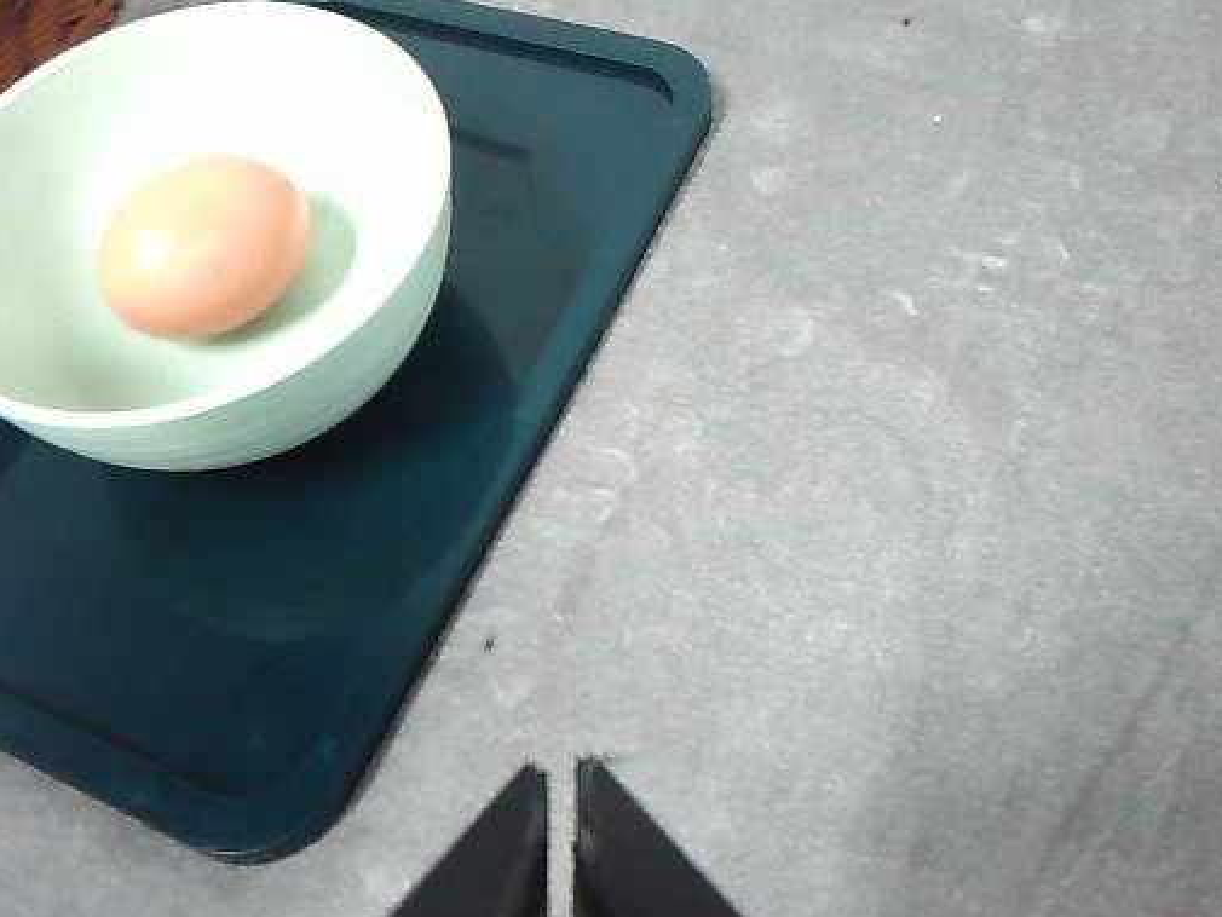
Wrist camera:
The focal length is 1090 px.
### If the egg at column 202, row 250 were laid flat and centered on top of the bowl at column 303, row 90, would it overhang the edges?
no

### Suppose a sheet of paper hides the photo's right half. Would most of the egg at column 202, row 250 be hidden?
no

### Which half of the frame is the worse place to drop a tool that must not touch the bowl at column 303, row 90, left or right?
left

